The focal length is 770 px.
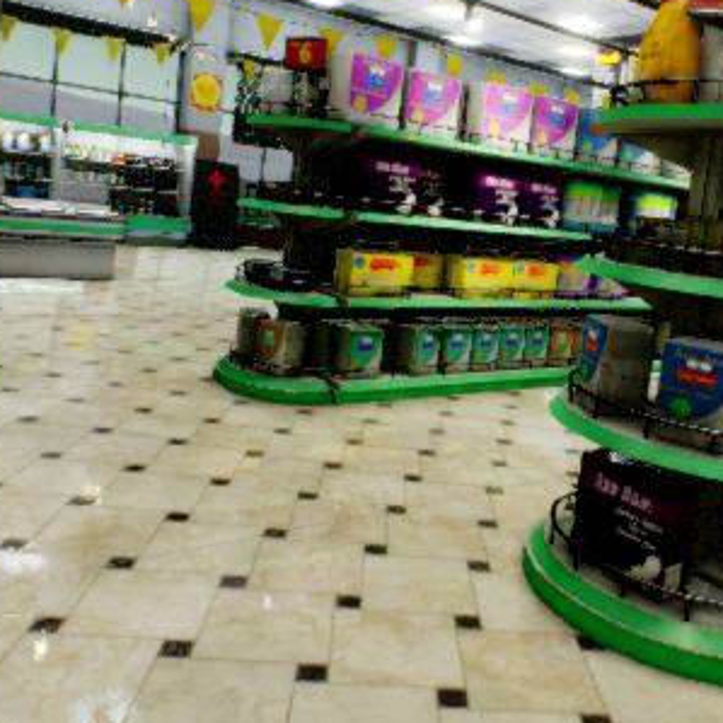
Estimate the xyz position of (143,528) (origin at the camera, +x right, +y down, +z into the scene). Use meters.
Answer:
(-0.87, 0.67, 3.49)

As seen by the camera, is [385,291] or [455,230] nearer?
[385,291]

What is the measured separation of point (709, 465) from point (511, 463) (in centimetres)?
212

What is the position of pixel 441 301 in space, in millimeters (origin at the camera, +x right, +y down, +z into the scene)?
(628, -474, 5762)

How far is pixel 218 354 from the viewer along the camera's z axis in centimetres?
672

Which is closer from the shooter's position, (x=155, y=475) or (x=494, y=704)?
(x=494, y=704)

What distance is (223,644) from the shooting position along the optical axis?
2.71 metres

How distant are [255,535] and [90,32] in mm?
13053

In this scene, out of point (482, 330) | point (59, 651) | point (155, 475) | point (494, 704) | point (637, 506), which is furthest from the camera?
point (482, 330)

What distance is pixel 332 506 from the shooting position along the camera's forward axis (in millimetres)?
3831

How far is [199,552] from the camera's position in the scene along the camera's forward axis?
10.9ft

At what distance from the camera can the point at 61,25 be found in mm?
13655

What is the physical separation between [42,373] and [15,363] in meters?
0.32

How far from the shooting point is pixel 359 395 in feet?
18.3

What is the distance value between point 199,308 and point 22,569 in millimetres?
5860

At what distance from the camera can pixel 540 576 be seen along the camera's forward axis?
3089mm

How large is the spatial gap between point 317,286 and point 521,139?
1962 mm

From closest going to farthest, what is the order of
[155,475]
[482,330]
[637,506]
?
[637,506]
[155,475]
[482,330]

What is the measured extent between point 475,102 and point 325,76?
45.3 inches

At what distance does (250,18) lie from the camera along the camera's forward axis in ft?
50.2

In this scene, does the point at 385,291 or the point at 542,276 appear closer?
the point at 385,291

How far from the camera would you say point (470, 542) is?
3.54m

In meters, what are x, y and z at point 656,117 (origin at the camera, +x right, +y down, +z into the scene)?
(1.04, -0.86, 2.51)
